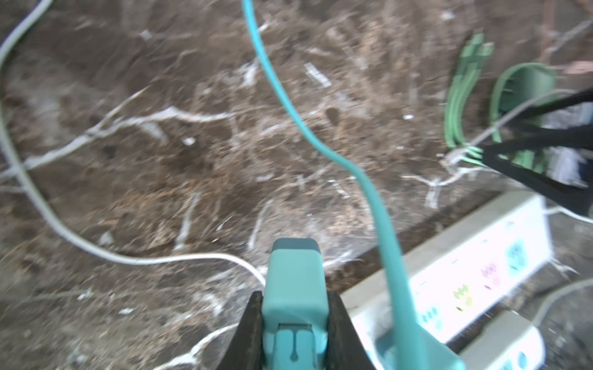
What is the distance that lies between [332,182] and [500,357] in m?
0.264

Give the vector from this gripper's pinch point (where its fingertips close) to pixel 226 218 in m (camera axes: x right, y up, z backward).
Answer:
(-0.052, 0.026, -0.070)

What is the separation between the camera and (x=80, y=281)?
0.452 ft

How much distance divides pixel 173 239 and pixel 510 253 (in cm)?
32.8

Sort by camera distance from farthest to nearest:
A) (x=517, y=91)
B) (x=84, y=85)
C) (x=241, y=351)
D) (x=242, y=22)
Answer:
(x=517, y=91) > (x=242, y=22) > (x=84, y=85) > (x=241, y=351)

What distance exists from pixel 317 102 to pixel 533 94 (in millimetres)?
267

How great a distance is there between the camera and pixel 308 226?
185 millimetres

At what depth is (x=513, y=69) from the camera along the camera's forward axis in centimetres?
24.8

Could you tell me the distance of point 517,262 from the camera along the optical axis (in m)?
0.225

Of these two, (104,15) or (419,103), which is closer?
(104,15)

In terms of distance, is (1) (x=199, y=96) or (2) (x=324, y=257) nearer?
(1) (x=199, y=96)

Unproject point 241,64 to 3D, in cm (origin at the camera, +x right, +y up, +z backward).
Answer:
(-4.1, 8.9, -16.3)

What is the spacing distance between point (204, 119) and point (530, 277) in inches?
17.51

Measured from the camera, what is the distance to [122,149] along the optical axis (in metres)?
0.142

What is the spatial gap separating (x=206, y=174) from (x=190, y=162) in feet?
0.046

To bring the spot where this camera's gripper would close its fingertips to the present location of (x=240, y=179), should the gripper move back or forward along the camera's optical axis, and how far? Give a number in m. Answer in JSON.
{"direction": "forward", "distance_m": 0.072}

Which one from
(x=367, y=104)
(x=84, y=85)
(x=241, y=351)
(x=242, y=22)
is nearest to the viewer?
(x=241, y=351)

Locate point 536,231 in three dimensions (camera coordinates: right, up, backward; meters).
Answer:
(0.272, -0.049, -0.232)

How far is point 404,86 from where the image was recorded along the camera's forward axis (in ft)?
0.689

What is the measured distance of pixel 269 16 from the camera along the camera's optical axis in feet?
0.552

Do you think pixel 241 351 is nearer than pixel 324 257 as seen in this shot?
Yes

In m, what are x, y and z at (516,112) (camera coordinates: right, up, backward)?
(0.257, 0.079, -0.238)

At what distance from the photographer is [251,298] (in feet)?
0.281

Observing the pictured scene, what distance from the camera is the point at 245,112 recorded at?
165 millimetres

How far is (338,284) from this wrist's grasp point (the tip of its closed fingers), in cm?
11.6

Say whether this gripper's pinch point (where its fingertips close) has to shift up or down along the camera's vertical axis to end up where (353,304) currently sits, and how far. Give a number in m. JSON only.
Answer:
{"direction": "down", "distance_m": 0.044}
